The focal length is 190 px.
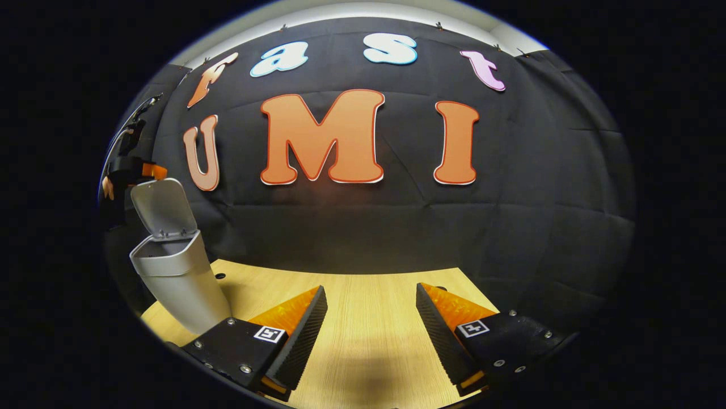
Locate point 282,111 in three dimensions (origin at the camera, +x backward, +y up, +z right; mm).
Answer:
(-409, 321, -230)

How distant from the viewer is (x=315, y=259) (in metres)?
0.576

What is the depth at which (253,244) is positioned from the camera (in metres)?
0.556

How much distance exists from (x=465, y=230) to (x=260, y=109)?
789 mm

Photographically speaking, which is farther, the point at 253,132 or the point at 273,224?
the point at 273,224

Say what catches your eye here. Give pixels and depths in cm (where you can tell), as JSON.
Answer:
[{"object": "grey desktop bin", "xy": [173, 278]}, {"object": "wooden table", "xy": [368, 341], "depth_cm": 31.1}]

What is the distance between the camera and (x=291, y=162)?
460mm

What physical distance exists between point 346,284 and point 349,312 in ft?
0.451

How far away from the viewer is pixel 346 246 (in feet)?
1.823

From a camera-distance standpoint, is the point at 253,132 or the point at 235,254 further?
the point at 235,254

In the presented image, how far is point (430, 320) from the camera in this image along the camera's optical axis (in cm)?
9.5

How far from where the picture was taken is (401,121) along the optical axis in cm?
42.3

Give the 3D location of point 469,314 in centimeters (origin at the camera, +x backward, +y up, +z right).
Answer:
(-7.8, -7.2, 6.5)

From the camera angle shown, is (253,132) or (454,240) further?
(454,240)

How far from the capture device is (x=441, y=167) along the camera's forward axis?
46.2cm

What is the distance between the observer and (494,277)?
564 mm

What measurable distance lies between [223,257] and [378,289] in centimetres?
64.6

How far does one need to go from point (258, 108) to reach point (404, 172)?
49.4 cm
